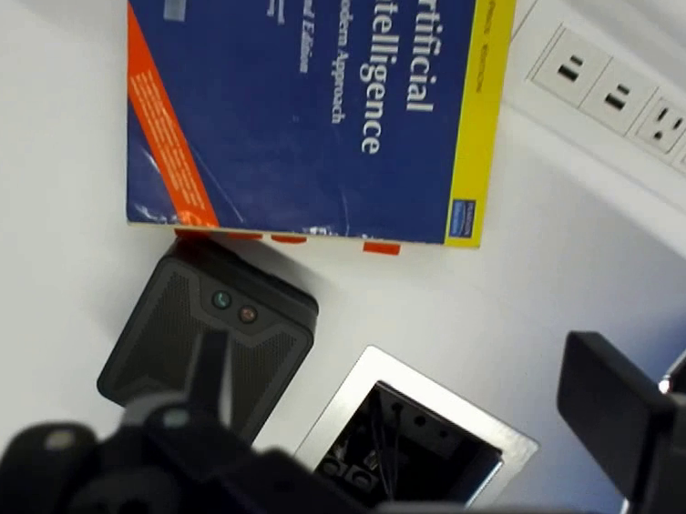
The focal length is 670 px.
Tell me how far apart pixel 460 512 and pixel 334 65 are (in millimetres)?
383

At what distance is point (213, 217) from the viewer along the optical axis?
18.12 inches

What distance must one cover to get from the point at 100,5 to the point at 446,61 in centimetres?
23.9

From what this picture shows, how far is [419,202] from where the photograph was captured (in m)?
0.464

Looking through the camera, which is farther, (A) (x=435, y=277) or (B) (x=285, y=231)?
(A) (x=435, y=277)

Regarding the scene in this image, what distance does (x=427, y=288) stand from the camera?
0.531 meters

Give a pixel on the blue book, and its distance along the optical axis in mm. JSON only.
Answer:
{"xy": [284, 91], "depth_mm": 446}

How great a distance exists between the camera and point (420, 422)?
1.848 ft

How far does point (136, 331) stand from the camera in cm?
45.4

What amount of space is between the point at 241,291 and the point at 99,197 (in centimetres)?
13.7

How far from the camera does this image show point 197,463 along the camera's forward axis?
0.329 feet

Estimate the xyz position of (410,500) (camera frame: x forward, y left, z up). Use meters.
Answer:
(0.577, -0.057, -0.211)

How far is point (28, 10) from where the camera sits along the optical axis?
1.489 ft

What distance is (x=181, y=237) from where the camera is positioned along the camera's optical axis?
0.487 m

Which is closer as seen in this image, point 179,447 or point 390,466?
point 179,447

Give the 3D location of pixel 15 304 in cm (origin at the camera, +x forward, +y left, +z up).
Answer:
(50.5, 26.0, -3.7)

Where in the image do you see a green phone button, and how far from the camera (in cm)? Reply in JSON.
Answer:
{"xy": [221, 299], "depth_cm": 45.2}

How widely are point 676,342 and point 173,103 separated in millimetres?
424
